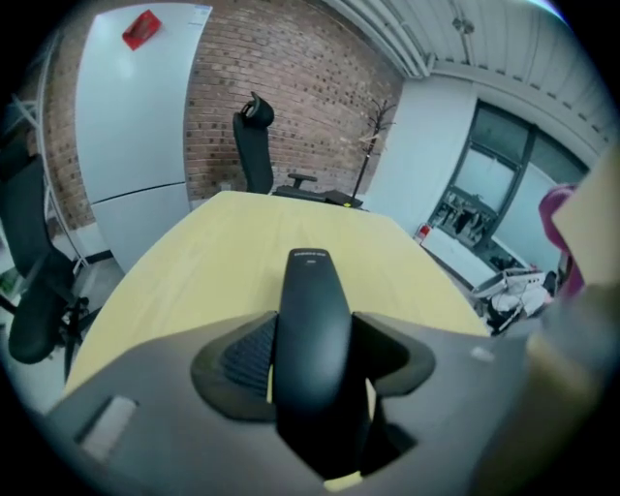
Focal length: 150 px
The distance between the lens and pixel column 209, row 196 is 1122 mm.
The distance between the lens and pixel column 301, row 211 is 396 mm.
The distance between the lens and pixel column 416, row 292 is 215 mm.
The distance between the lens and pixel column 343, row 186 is 2154 mm.
